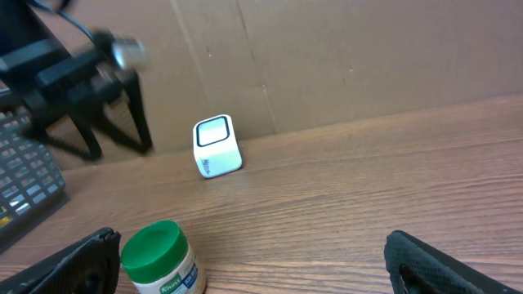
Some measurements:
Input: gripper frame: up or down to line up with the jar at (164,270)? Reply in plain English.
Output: In gripper coordinates, the vertical direction toward the jar at (164,270) is down.
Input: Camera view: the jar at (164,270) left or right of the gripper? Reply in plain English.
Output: Horizontally, the jar at (164,270) is offset from the gripper to the left.
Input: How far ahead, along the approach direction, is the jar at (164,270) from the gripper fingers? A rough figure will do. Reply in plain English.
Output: For the fingertips to be even with the jar at (164,270), the arm must advance 11 centimetres.
